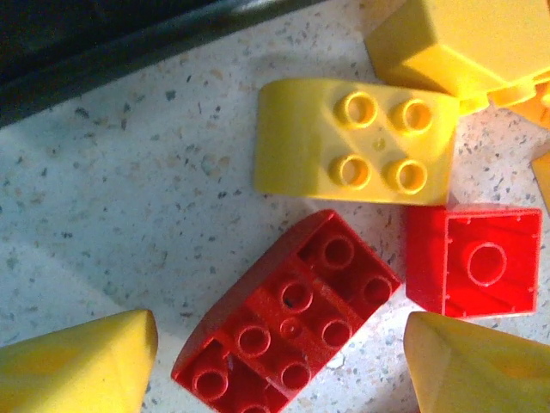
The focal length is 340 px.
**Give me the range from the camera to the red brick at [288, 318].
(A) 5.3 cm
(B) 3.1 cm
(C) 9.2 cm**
C

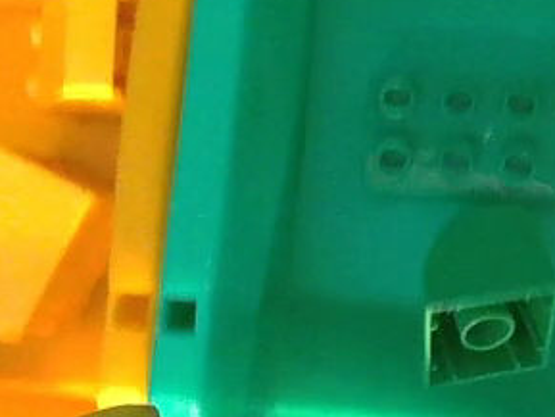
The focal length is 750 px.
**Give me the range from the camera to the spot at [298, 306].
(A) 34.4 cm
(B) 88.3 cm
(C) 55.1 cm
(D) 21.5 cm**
D

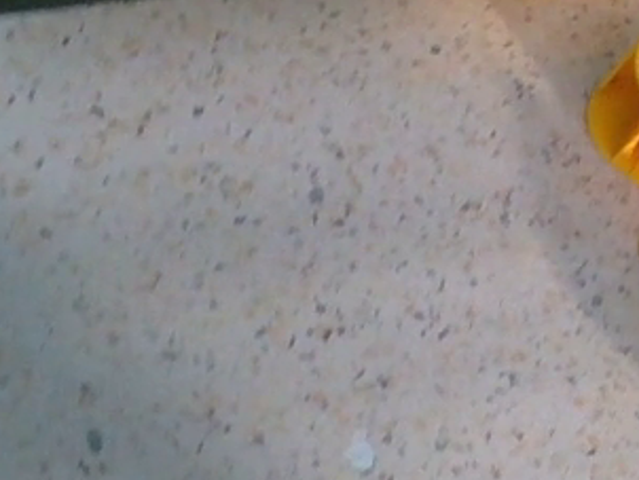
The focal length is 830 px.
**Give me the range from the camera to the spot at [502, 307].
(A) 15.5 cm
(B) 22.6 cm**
B

